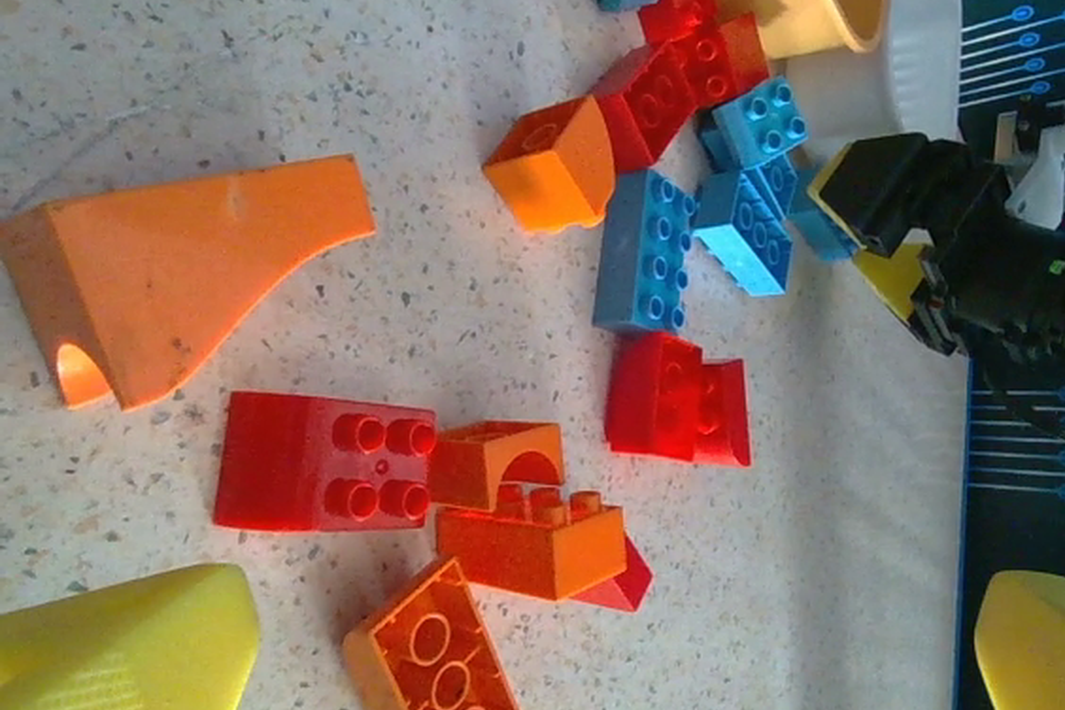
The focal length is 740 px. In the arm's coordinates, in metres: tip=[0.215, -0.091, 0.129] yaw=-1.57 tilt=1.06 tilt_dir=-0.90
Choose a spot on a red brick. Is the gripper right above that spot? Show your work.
Red brick: pixel (323, 459)
Spot straight below the gripper: (180, 517)
Error right in the image ≈ 0.023 m
Error up in the image ≈ 0.012 m
Image right, in the arm's axes = (cos(yaw), sin(yaw)) = (cos(-1.57), sin(-1.57)) = (0.001, -1.000)
Image up, in the arm's axes = (-sin(yaw), cos(yaw)) = (1.000, 0.001)
Move = error right · image right + error up · image up = 0.023 · (0.001, -1.000) + 0.012 · (1.000, 0.001) = (0.012, -0.023) m
New position = tip + move = (0.215, -0.091) + (0.012, -0.023) = (0.227, -0.114) m
Distance to move = √(0.012² + (-0.023)²) = 0.026 m
Lined up (within 0.02 m)? 0.026 ≥ 0.02, so no
